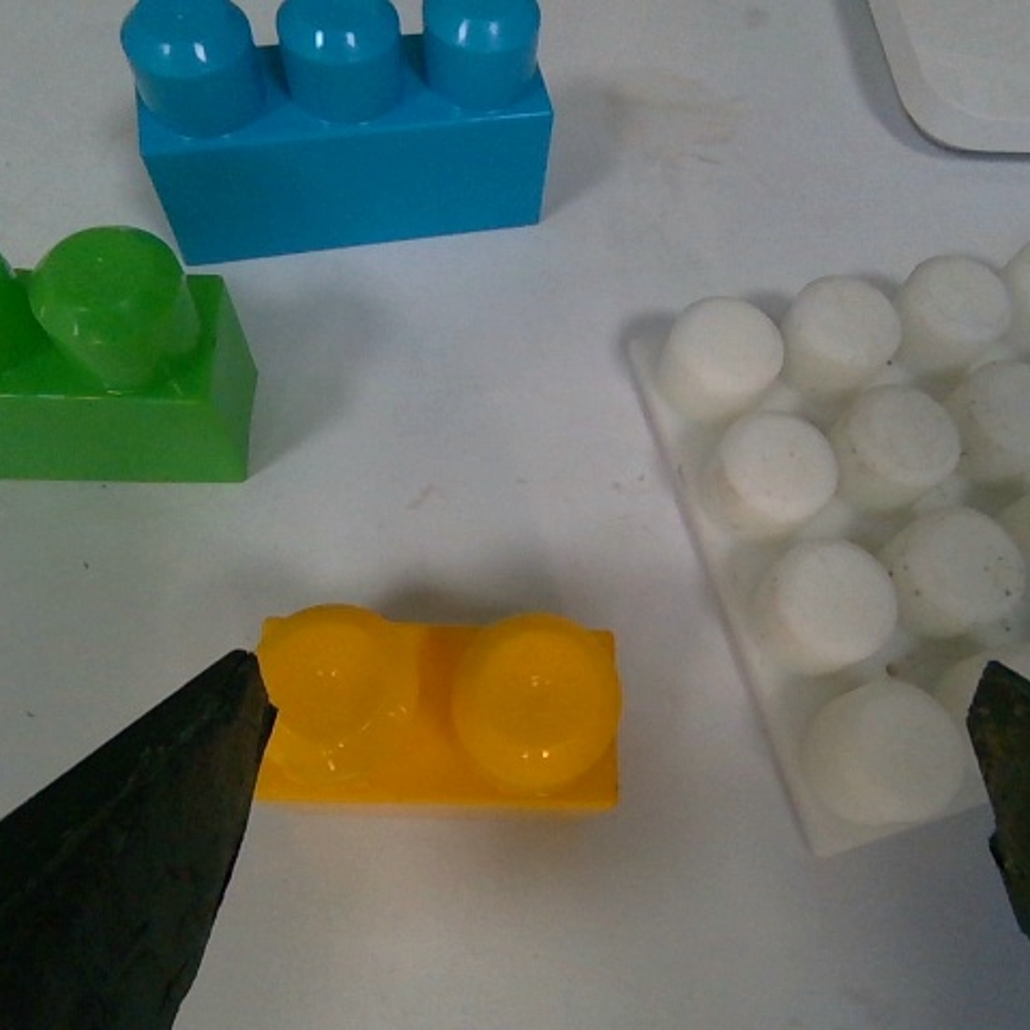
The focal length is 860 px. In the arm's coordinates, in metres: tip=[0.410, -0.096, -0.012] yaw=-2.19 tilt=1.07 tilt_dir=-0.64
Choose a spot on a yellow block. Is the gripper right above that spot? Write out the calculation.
Yellow block: at (436, 709)
Going straight down, the gripper lands at: (585, 754)
Gap right in the picture ~ -0.023 m
Gap up in the picture ~ 0.010 m
Picture right, in the arm's axes = (cos(yaw), sin(yaw)) = (cos(-2.19), sin(-2.19)) = (-0.580, -0.814)
Picture up, in the arm's axes = (-sin(yaw), cos(yaw)) = (0.814, -0.580)
Move = gap right * picture right + gap up * picture up = -0.023 * (-0.580, -0.814) + 0.010 * (0.814, -0.580) = (0.021, 0.013) m
New position = tip + move = (0.410, -0.096) + (0.021, 0.013) = (0.431, -0.083) m
Length of the move = sqrt(0.021**2 + 0.013**2) = 0.025 m
Lined up (within 0.02 m)? 0.025 >= 0.02, so no
